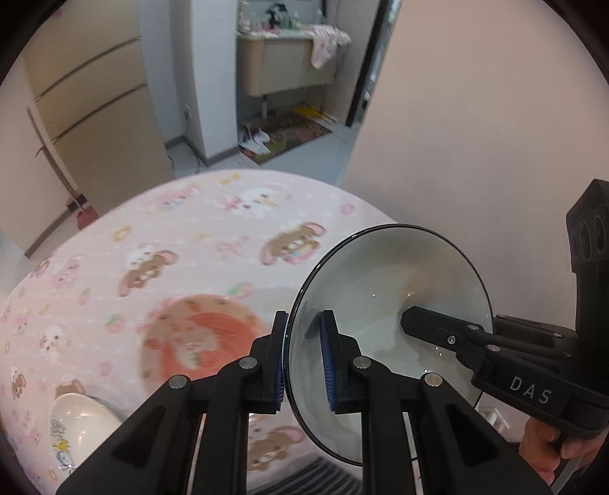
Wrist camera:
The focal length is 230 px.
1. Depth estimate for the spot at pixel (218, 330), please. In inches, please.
8.8 inches.
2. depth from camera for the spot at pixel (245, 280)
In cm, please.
Somewhere near 27.5 centimetres.
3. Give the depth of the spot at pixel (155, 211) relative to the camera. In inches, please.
I'd say 12.1 inches.
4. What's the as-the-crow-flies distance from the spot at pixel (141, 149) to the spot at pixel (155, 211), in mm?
Best guess: 916 millimetres.
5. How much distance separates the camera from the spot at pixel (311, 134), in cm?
It's roughly 167.5 centimetres from the lens.
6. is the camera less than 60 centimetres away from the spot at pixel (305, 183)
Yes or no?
Yes
